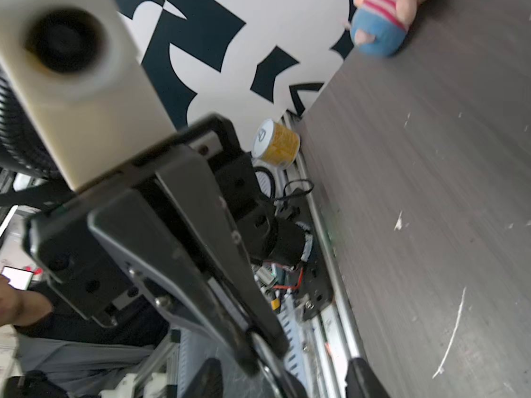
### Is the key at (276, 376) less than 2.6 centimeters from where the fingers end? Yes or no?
yes

